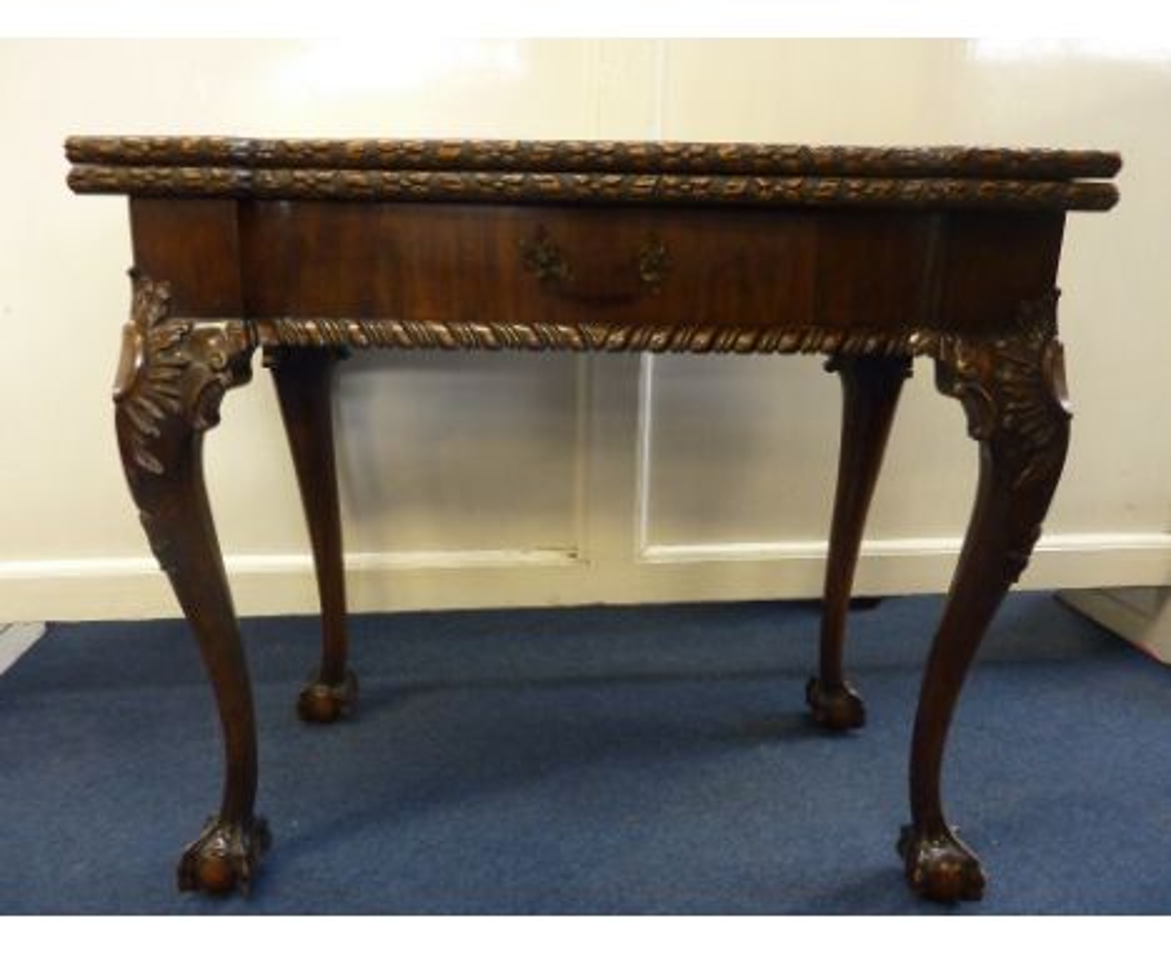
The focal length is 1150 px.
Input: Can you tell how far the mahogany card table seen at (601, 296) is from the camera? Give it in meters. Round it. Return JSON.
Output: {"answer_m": 0.97}
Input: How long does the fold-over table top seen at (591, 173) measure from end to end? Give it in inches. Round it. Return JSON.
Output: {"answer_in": 33}
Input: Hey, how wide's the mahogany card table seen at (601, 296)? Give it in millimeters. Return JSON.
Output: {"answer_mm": 782}
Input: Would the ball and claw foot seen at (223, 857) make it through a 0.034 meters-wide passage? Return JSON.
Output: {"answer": false}
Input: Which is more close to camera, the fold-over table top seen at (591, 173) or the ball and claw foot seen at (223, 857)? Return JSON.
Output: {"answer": "fold-over table top"}
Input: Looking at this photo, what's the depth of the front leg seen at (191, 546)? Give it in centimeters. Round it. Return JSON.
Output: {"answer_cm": 103}
